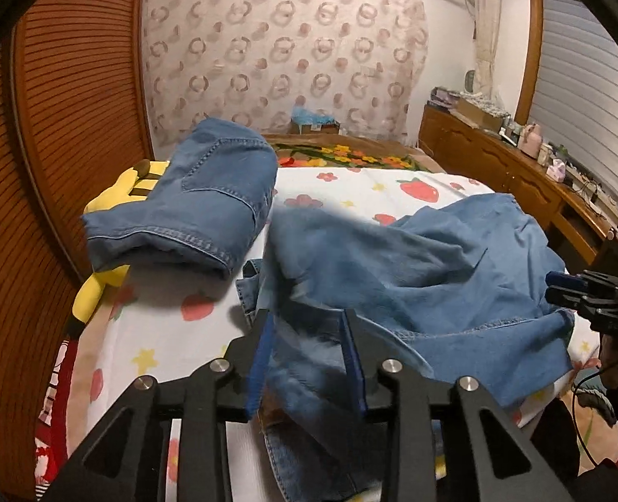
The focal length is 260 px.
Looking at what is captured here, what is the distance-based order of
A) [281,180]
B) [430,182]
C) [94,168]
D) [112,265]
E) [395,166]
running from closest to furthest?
[112,265] < [281,180] < [430,182] < [94,168] < [395,166]

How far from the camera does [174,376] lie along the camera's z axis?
0.170 meters

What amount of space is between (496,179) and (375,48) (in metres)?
1.336

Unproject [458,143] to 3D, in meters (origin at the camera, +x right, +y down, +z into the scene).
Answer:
(1.137, -0.820, 1.605)

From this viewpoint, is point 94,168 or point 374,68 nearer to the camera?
point 94,168

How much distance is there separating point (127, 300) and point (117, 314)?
0.020m

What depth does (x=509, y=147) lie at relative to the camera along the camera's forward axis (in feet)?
4.106

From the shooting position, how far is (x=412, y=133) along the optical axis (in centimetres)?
205.5

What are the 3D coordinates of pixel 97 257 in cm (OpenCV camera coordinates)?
(-20.0, 0.5, 18.5)

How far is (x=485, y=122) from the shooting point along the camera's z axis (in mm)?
1371

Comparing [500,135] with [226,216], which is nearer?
[226,216]

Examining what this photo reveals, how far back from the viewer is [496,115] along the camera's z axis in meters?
1.325

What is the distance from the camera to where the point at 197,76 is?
150.1 centimetres

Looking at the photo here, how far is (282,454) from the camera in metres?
0.118

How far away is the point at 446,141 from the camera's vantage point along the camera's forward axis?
174.9 cm

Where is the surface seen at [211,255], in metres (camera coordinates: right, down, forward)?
(-0.080, 0.004, 0.203)

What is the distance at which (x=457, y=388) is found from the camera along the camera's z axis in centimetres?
6.1

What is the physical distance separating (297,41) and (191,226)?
198.0 centimetres

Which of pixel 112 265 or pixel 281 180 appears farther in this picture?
pixel 281 180

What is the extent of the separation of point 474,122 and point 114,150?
6.995 feet

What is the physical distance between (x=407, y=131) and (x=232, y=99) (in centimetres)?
151.1

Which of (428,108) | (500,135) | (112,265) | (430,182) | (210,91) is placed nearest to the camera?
(112,265)

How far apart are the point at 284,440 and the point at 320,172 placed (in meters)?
0.402
